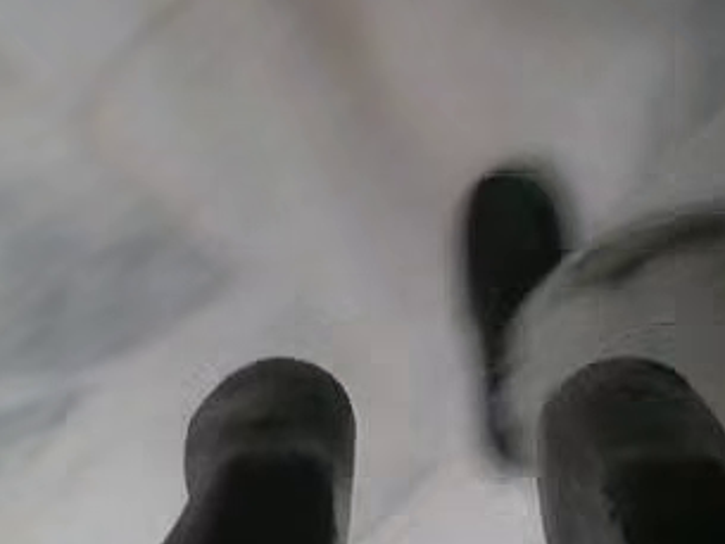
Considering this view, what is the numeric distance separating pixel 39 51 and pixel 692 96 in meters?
0.371

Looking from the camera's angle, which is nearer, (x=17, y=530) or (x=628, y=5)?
(x=628, y=5)

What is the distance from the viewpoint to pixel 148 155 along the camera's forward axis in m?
0.571

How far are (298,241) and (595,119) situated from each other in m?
0.183

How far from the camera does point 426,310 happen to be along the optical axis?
0.573 metres

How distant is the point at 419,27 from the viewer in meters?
0.553

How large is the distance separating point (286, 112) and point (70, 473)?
261 millimetres

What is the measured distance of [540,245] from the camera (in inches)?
22.17

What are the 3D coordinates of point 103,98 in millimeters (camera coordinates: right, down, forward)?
(-149, -99, 568)

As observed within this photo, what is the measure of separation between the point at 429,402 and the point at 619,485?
1.681 ft

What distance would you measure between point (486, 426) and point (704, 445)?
511 mm

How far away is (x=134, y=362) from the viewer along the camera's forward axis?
1.931 feet

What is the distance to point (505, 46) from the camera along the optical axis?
0.552 meters

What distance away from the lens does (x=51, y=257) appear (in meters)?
0.583

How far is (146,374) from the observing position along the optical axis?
0.589 metres

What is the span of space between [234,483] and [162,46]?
52.1 cm

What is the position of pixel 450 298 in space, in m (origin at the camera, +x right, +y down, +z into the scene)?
(0.052, 0.016, 0.571)

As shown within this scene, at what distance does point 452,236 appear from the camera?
567 millimetres

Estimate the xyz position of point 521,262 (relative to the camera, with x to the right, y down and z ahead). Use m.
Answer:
(0.092, -0.005, 0.563)
